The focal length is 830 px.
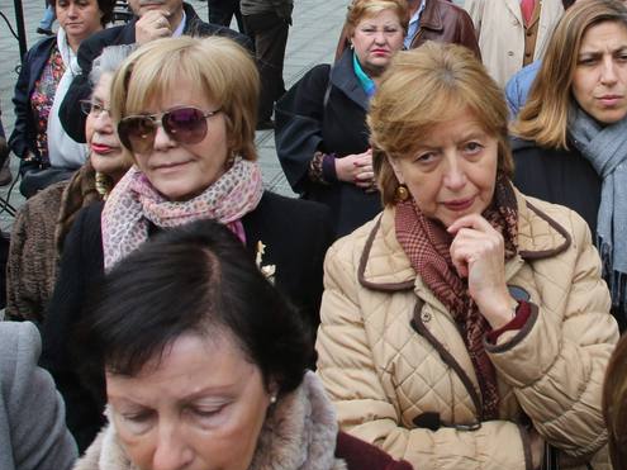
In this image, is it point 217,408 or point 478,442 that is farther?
point 478,442

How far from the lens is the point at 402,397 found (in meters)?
2.15

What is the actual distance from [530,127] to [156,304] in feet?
6.33

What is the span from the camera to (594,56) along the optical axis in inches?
114

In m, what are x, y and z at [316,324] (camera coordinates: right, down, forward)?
(0.02, 0.28, 2.77)

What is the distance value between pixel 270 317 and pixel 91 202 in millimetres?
1601

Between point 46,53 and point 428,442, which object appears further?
point 46,53

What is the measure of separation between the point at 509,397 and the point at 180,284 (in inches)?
39.8

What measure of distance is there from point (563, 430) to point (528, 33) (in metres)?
4.68

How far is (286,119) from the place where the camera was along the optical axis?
154 inches

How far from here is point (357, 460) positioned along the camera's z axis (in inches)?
68.5

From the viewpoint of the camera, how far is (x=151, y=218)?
104 inches

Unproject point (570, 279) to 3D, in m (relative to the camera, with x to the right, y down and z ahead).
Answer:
(0.71, 0.12, 2.21)

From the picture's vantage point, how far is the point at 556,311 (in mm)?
2174

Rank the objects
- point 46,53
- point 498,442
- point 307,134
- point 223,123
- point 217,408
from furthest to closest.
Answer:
point 46,53 → point 307,134 → point 223,123 → point 498,442 → point 217,408

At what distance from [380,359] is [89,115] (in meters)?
1.60

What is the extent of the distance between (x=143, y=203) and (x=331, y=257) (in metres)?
0.66

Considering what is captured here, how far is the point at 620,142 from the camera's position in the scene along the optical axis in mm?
2856

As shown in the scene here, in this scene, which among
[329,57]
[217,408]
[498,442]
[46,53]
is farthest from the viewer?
[329,57]

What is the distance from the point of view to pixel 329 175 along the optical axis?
3.64 meters

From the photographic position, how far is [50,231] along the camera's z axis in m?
3.07

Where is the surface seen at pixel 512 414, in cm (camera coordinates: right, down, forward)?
(52, 47, 216)

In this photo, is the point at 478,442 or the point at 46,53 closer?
the point at 478,442
